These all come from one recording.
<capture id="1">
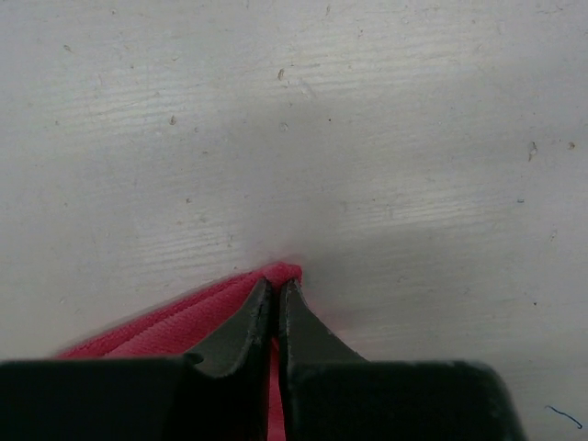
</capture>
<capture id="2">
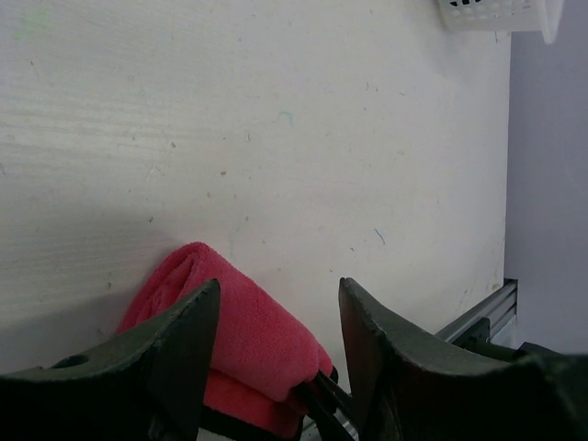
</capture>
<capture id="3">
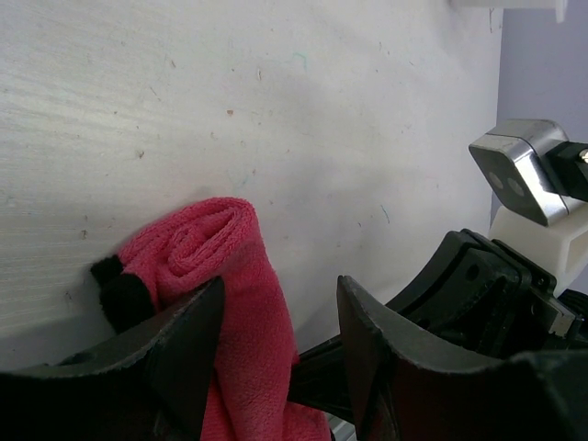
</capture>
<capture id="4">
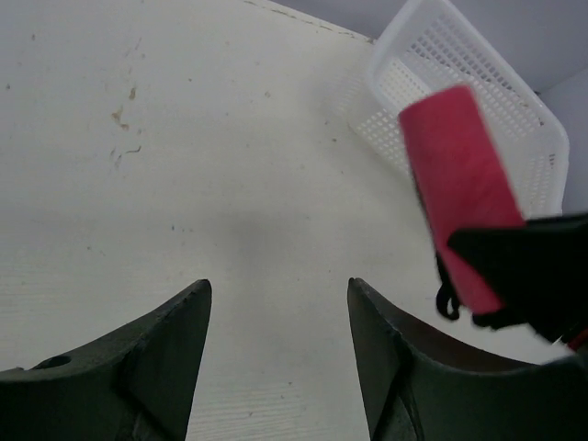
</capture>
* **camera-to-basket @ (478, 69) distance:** 57.4 centimeters
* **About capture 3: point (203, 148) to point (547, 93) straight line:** 69.7 centimeters
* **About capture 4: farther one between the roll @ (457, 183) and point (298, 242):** Point (298, 242)
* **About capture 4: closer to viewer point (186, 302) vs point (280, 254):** Point (186, 302)
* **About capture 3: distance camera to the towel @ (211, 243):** 13.2 centimeters
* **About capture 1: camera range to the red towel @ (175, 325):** 15.3 centimeters
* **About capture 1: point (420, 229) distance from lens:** 14.7 centimeters
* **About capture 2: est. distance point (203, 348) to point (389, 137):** 28.0 centimeters
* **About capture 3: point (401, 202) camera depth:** 33.0 centimeters
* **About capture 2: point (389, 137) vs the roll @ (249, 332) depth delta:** 15.7 centimeters
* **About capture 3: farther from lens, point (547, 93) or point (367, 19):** Point (547, 93)
